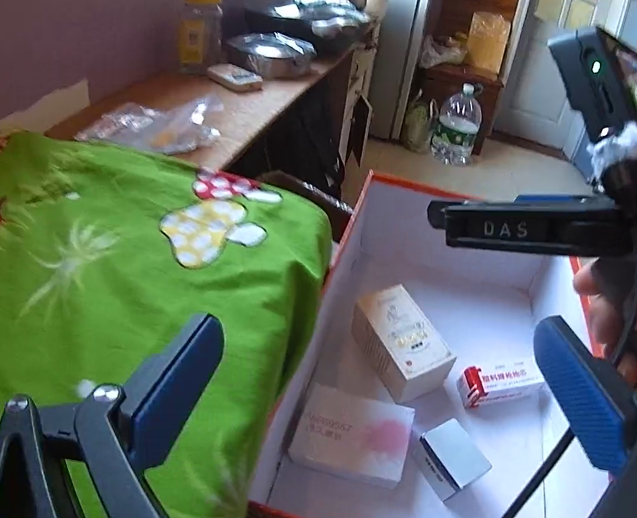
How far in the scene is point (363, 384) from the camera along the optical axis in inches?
12.33

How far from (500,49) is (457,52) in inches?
13.05

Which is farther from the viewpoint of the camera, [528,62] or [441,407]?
[528,62]

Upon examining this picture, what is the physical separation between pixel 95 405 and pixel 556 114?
2.926 meters

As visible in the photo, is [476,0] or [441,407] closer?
[441,407]

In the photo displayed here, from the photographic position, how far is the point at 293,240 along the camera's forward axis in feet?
0.841

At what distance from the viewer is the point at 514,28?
172.2 cm

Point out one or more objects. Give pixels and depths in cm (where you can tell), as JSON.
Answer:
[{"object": "red-and-white medicine box", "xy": [502, 381], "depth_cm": 29.4}, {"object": "small grey box", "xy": [453, 457]}, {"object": "pink blotch", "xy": [387, 436]}, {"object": "green mushroom-print cloth", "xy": [70, 253], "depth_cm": 22.0}, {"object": "tall cream box", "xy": [402, 342], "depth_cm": 30.4}]

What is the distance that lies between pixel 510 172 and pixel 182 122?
6.752ft

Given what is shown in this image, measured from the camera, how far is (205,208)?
271 mm

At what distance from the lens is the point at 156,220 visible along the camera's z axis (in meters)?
0.255

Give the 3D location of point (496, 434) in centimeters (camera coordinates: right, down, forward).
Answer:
(15.0, 16.2, 28.3)

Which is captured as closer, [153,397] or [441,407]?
[153,397]

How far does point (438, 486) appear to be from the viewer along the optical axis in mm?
246

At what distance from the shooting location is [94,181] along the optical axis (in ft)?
0.913

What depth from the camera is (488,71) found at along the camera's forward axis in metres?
1.877

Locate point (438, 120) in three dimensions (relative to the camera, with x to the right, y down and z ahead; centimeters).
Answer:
(64.8, -75.5, 189.6)

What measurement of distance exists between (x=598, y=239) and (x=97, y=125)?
1.774ft
